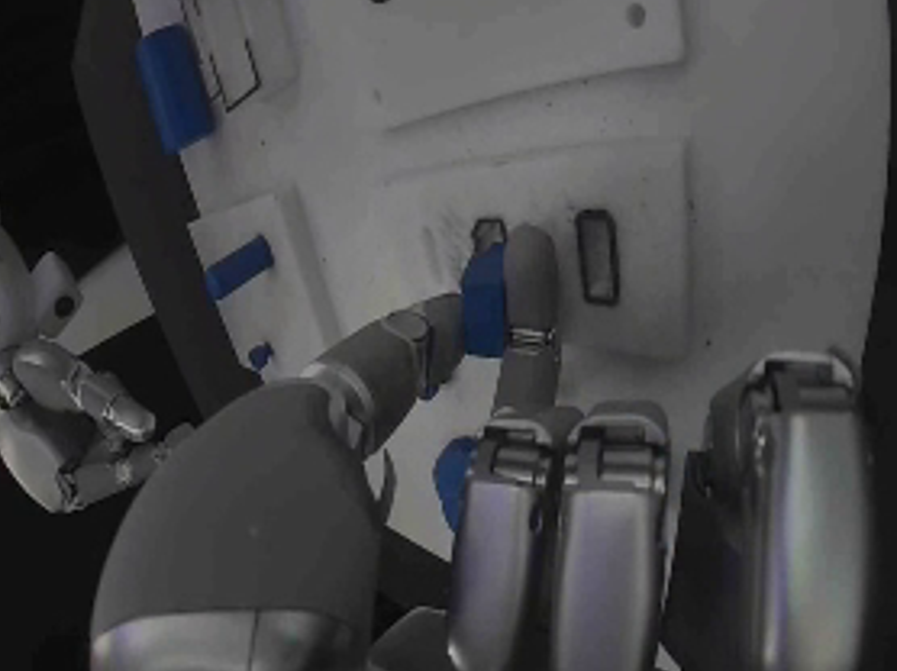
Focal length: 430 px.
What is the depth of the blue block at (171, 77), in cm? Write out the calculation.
Actual size ≈ 6.0 cm
Edge pixels: (157, 30), (192, 144)
Size in pixels = √((192 - 157)² + (144 - 30)²) = 119 px
Distance from the camera = focal length × actual size / size in pixels = 430 × 6.0 / 119 = 21.7 cm
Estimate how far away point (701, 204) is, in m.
0.10
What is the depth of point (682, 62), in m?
0.09
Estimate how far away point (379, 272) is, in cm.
19.5
